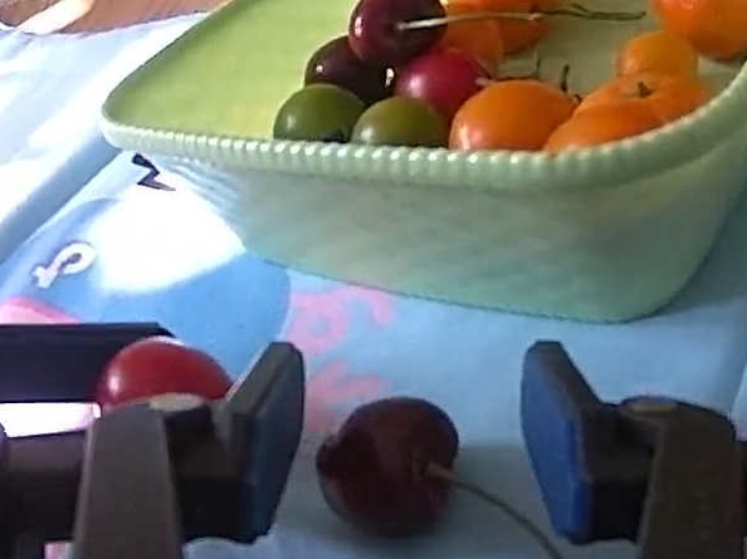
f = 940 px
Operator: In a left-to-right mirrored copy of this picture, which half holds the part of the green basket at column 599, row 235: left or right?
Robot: left
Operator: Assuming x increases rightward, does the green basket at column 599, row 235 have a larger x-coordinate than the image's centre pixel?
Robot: yes
